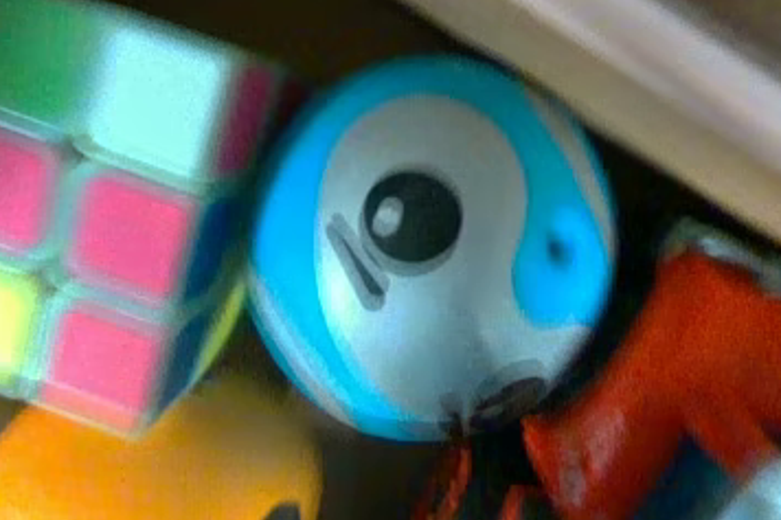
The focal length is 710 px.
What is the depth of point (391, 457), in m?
0.160
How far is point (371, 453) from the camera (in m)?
0.161
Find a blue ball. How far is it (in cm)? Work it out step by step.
Location: (433, 242)
Endpoints: (396, 438), (471, 59)
Size in the image = sqrt((471 - 396)**2 + (438 - 59)**2) = 386 px
True size ~ 5.4 cm
Depth = focal length * true size / size in the image = 710 * 5.4 / 386 = 9.9 cm
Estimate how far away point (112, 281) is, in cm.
10.1
